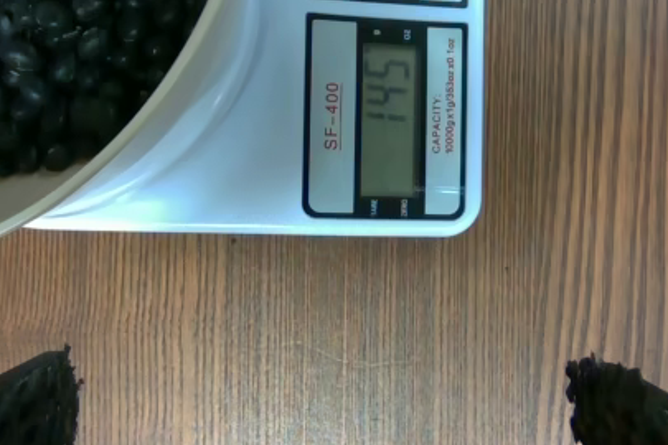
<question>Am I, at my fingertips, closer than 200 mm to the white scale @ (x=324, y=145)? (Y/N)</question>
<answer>Y.</answer>
